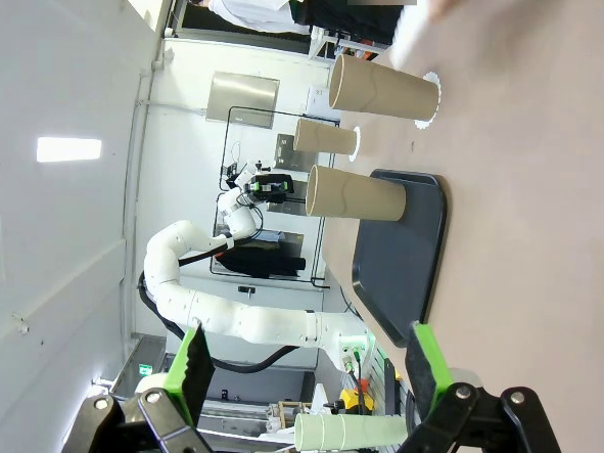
(1) Camera distance of the cups at 357,193 in centimeters?
Solution: 58.1 centimeters
(2) What's the depth to the spot at 359,134 in centimeters?
Solution: 93.5 centimeters
(3) Which is the closer of the two, the spot at 254,74 or the spot at 453,274?
Solution: The spot at 453,274
(4) At what distance from the camera does the spot at 46,187 appear in centimeters?
Solution: 228.9 centimeters
